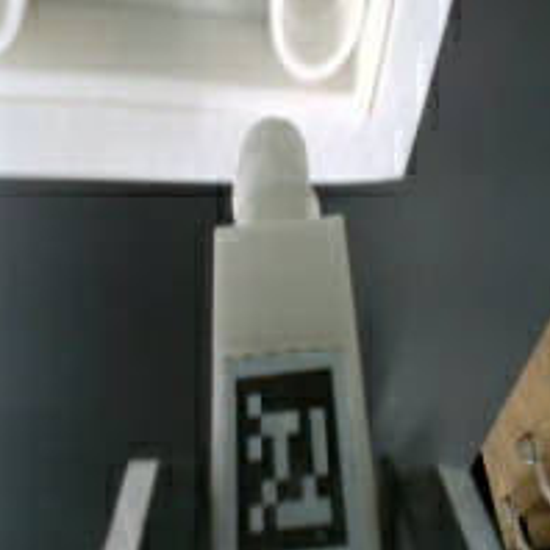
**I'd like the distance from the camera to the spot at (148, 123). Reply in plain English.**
That's 15.9 centimeters.

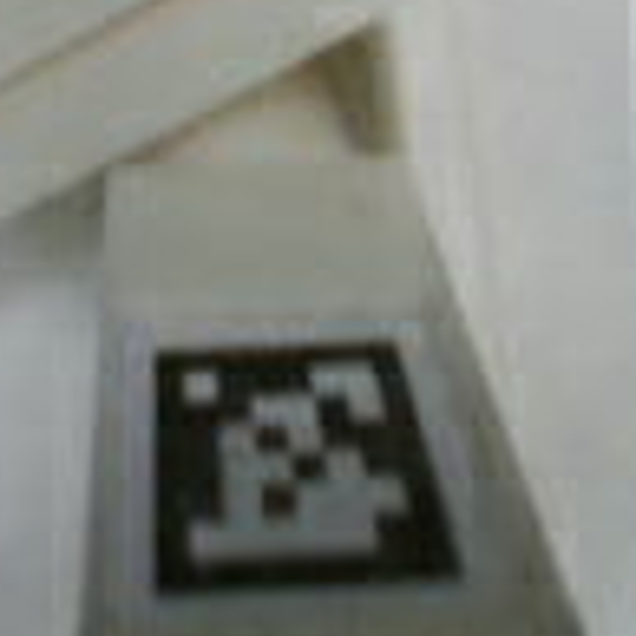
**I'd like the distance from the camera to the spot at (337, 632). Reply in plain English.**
That's 6.7 centimeters.

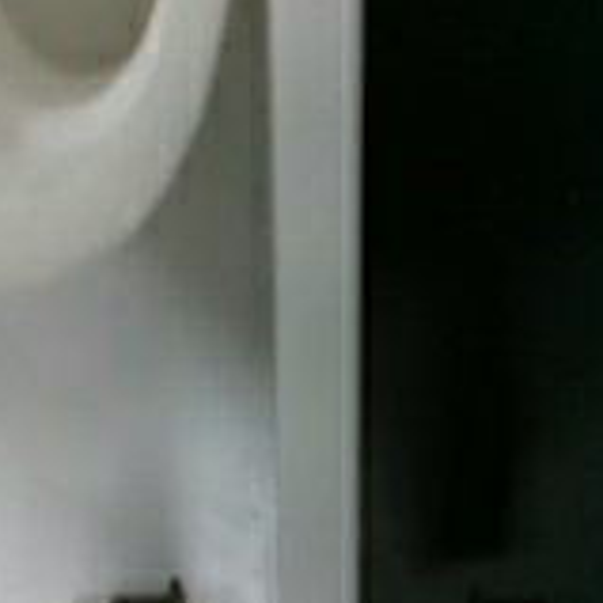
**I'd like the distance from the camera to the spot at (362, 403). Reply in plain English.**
That's 8.4 centimeters.

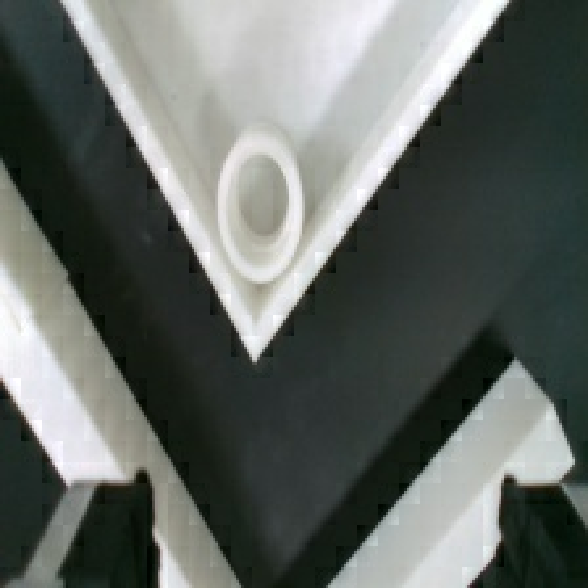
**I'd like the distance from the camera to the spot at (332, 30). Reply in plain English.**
That's 18.5 centimeters.

